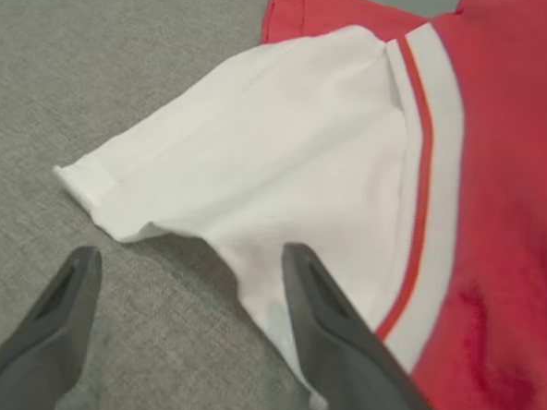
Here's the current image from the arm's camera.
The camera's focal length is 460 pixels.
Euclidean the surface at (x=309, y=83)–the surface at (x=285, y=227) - 6.5 centimetres
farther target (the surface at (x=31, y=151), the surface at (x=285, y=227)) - the surface at (x=31, y=151)
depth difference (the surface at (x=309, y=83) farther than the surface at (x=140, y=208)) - 3.3 centimetres
